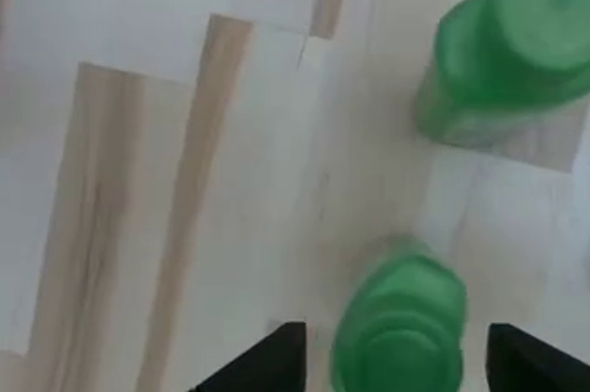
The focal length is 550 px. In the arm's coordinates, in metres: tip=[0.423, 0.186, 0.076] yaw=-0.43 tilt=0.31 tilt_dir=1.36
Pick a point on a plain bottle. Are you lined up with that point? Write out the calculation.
Plain bottle: at (528, 38)
Spot straight below the gripper: (397, 344)
Error right in the picture: about 0.020 m
Error up in the picture: about 0.054 m
Picture right, in the arm's axes = (cos(yaw), sin(yaw)) = (cos(-0.43), sin(-0.43)) = (0.909, -0.417)
Picture up, in the arm's axes = (-sin(yaw), cos(yaw)) = (0.417, 0.909)
Move = error right * picture right + error up * picture up = 0.020 * (0.909, -0.417) + 0.054 * (0.417, 0.909) = (0.041, 0.041) m
New position = tip + move = (0.423, 0.186) + (0.041, 0.041) = (0.464, 0.227) m
Distance to move = sqrt(0.041^2 + 0.041^2) = 0.058 m
Lined up (within 0.02 m)? 0.058 >= 0.02, so no
